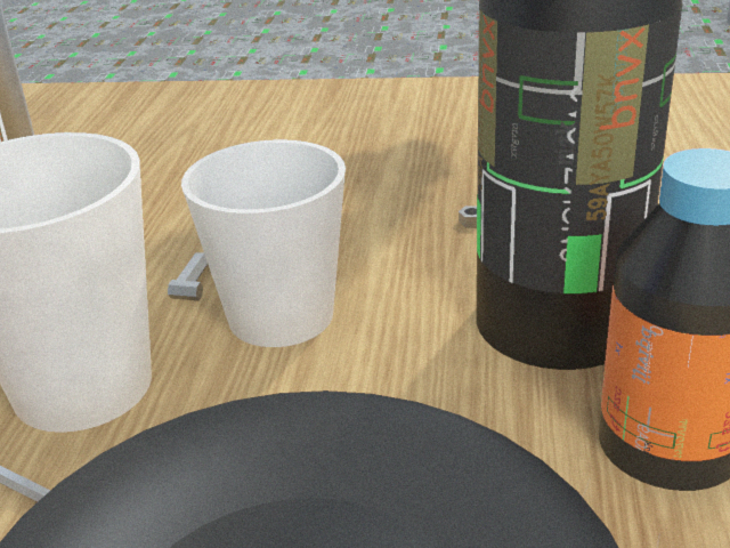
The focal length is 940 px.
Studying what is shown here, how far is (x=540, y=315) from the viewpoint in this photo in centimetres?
40.2

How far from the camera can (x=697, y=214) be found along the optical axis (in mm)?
305

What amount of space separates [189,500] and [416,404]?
3.73 inches

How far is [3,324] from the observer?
35.8cm

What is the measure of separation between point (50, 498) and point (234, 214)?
133mm

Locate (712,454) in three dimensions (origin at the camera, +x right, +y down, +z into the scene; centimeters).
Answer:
(12.4, 6.5, 34.1)

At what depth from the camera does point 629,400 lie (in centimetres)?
34.2

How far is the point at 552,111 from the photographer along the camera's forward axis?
1.158ft

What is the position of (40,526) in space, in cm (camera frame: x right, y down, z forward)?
(-11.5, 8.9, 32.9)

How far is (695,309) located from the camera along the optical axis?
309mm

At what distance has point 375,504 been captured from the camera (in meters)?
0.346

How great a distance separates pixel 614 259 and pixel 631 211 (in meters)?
0.021

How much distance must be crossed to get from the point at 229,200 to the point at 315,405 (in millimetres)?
124

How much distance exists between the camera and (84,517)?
33.5 cm

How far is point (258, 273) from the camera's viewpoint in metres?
0.410

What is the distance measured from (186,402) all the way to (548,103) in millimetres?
197

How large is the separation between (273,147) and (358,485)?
17.5 cm

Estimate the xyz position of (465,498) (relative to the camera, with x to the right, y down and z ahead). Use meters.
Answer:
(0.036, 0.080, 0.338)
